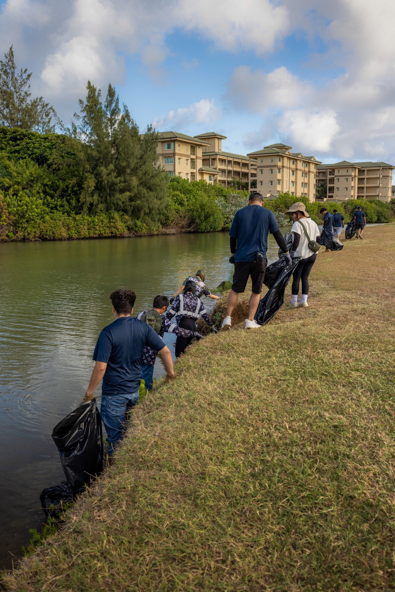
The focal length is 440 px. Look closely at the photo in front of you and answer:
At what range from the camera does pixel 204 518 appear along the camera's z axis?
2.87 m

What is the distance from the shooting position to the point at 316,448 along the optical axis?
3479 millimetres

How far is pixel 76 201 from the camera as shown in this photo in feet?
143

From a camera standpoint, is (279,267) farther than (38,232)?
No

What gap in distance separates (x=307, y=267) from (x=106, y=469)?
5.91m

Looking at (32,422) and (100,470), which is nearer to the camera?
(100,470)

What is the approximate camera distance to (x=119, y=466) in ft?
11.8

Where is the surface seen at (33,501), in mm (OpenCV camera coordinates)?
(-1581, 1987, 4273)

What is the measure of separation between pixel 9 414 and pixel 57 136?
149ft

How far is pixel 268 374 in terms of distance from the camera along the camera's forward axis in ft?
16.7

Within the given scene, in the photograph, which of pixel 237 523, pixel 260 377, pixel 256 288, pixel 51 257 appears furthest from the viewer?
pixel 51 257

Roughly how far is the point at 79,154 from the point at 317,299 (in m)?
38.7

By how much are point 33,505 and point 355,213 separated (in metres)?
25.4

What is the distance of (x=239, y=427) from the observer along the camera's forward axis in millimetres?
3900

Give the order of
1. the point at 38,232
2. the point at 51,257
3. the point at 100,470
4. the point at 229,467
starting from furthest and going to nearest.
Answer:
the point at 38,232, the point at 51,257, the point at 100,470, the point at 229,467

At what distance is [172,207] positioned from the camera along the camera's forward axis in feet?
161

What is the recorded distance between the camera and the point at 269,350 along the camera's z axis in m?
5.93

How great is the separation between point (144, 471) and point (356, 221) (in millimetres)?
26059

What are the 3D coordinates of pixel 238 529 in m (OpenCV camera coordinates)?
(0.26, 1.46, 2.78)

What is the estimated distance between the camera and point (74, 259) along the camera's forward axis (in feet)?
81.8

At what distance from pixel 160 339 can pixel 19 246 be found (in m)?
31.6

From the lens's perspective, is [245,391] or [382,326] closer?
[245,391]

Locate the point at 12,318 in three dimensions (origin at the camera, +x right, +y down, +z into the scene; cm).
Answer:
(-485, 60, 1161)
